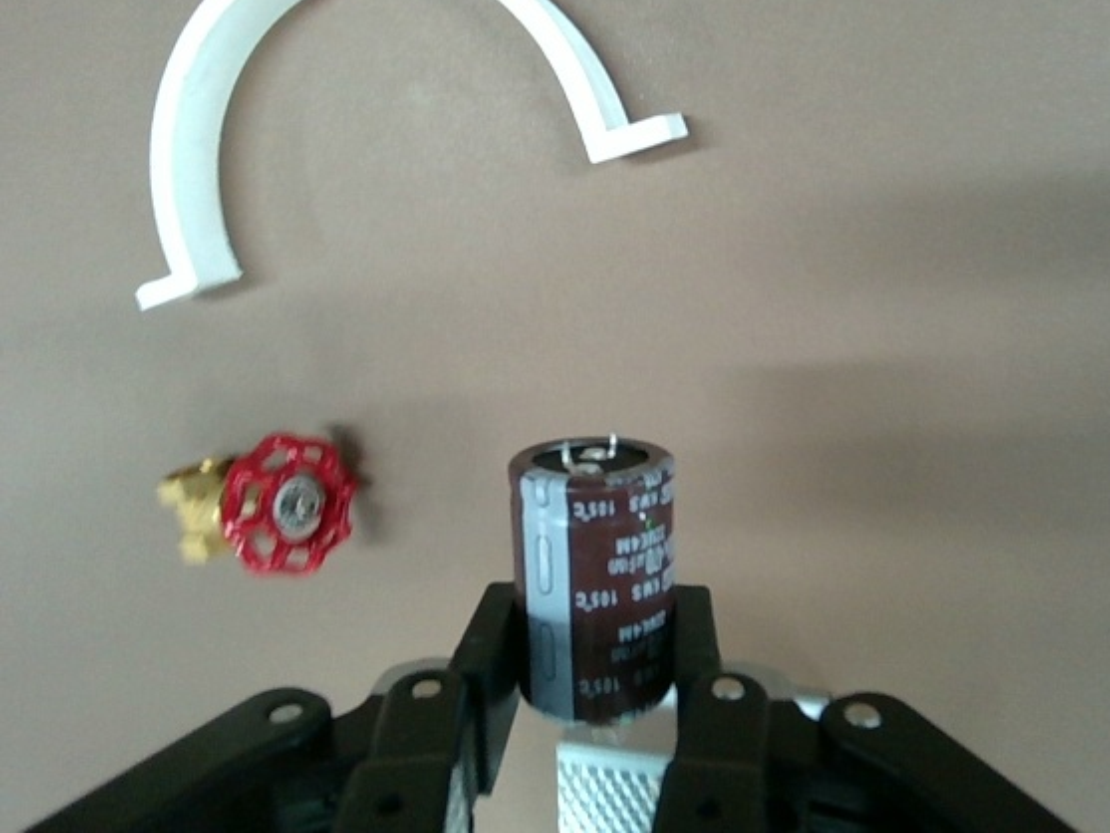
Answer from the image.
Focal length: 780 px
Between the claim that the red-handled brass valve is further left than the brown electrolytic capacitor and the claim that the brown electrolytic capacitor is further left than the red-handled brass valve, which is mistaken, the second claim or the first claim?
A: the second claim B: the first claim
A
Compared with the spot now at the image centre, does the red-handled brass valve slip out of the picture earlier or later when the camera turns left?
A: earlier B: later
B
If a point cloud filter discards everything beyond a cutoff distance, which of the brown electrolytic capacitor or the red-handled brass valve could survive while the other is cut?
A: the red-handled brass valve B: the brown electrolytic capacitor
B
